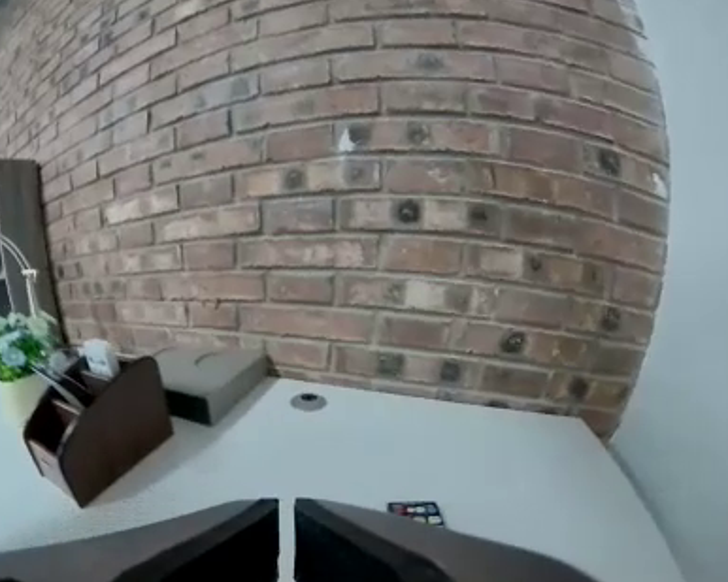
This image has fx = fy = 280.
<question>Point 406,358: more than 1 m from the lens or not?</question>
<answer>No.</answer>
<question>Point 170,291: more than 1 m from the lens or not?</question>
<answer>No.</answer>
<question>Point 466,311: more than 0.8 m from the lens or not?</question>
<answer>No.</answer>
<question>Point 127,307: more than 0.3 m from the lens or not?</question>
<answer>Yes.</answer>
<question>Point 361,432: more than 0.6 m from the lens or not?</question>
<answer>No.</answer>
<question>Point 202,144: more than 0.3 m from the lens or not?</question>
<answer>Yes.</answer>
